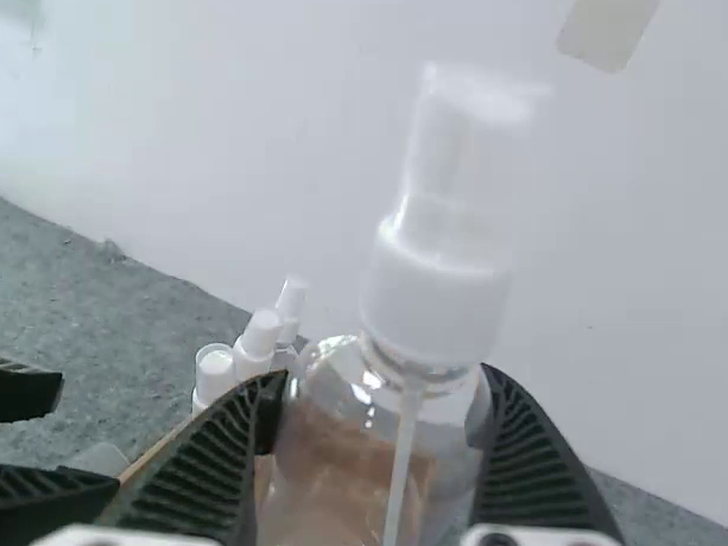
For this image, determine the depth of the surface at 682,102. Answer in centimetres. 44.0
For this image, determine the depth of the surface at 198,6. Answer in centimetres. 53.4
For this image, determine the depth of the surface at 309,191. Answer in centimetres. 57.5
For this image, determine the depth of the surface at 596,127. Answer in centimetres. 46.4
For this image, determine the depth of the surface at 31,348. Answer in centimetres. 46.3
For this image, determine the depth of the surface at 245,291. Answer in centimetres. 63.5
